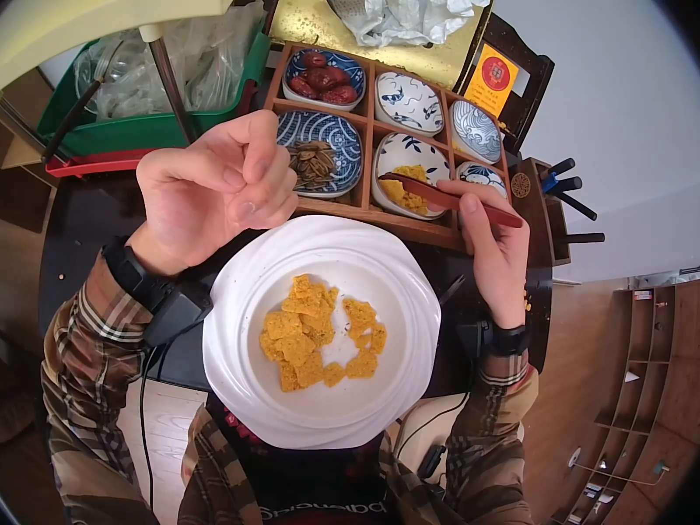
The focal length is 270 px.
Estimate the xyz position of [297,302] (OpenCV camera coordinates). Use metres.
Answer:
(-0.045, 0.035, 0.229)

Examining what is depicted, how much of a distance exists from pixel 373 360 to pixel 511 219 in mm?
188

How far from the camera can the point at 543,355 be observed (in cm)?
39.1

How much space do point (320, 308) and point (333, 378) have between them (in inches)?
2.99

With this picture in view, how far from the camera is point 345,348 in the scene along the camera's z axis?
26.1cm

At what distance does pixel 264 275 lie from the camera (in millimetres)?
211

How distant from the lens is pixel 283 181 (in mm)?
163

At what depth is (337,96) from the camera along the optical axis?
0.24m

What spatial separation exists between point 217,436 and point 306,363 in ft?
0.88

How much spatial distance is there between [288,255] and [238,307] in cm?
6.0

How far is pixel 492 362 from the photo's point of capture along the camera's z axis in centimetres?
26.4

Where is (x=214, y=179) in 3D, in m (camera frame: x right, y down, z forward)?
(-0.075, -0.046, 0.131)

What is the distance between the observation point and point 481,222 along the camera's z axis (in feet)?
0.69

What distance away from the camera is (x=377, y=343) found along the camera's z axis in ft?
0.87

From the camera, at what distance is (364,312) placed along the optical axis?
262 mm

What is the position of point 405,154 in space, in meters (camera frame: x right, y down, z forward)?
(0.066, -0.125, 0.289)

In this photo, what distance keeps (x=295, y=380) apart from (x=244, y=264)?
11.7 cm
